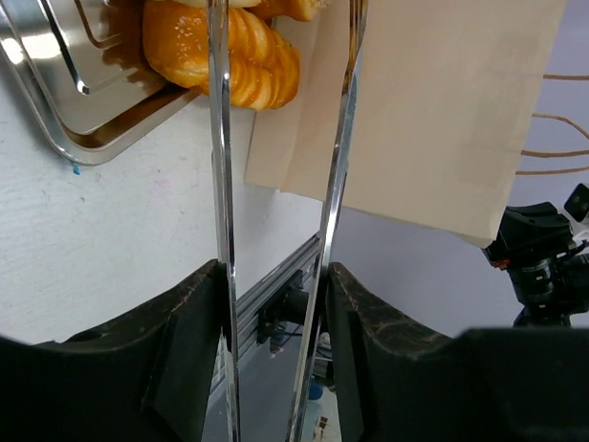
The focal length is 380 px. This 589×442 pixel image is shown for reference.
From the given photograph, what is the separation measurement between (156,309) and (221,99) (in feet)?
0.224

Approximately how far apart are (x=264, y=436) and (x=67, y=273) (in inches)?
27.05

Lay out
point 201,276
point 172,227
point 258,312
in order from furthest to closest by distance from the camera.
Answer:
point 258,312, point 172,227, point 201,276

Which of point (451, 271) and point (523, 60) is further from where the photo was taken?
point (451, 271)

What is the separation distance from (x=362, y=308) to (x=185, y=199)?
1.021 feet

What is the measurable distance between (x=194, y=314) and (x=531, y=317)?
0.573 metres

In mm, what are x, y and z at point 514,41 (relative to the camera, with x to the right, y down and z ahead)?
(217, -176, 372)

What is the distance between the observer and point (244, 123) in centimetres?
46.3

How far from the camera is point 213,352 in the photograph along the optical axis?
0.118m

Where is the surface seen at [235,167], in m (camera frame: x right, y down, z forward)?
(-0.072, -0.065, 0.462)

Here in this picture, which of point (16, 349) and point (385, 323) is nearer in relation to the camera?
point (16, 349)

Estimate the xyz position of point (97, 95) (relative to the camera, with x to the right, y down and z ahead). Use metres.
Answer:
(-0.136, -0.086, 0.255)

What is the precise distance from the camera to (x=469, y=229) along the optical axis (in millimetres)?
384

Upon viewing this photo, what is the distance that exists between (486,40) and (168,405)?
0.434 meters

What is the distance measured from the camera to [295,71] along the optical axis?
436 millimetres

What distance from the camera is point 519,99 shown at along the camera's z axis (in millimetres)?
374

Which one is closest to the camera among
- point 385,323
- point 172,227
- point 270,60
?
point 385,323

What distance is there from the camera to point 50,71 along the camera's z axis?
0.723 feet

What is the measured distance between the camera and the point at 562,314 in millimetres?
506

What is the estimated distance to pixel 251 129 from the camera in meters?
0.483

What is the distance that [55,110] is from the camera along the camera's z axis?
8.91 inches

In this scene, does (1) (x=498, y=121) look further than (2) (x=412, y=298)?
No

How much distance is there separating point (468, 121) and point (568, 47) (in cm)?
52.5
